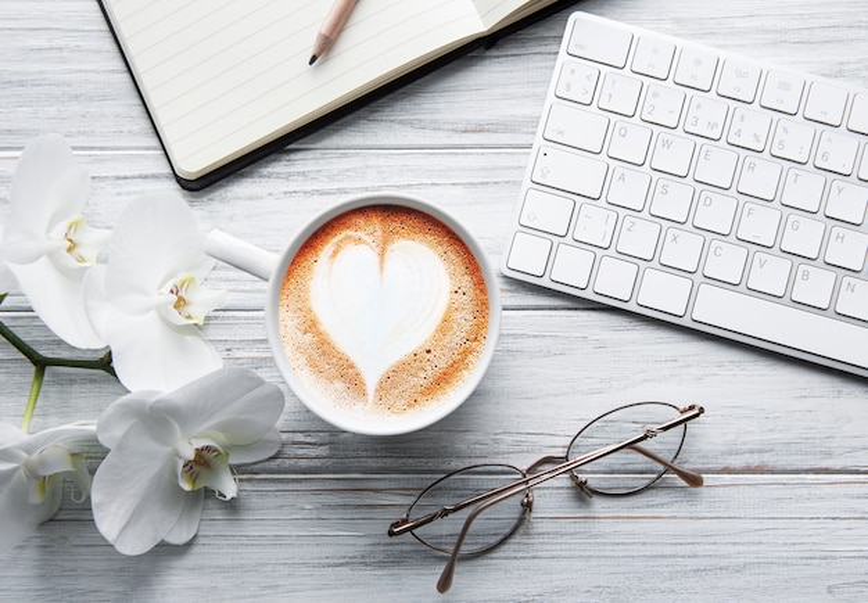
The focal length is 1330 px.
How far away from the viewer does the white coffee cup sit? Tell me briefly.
Roughly 0.515 meters from the viewpoint.

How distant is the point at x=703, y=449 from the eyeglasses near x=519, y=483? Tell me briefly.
~0.081 meters

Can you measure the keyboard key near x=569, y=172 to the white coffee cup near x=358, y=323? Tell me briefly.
Looks like 0.112 meters.

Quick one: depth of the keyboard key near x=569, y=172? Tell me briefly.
0.553 meters, roughly.

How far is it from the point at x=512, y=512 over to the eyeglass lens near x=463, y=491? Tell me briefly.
That's roughly 0.022 meters.

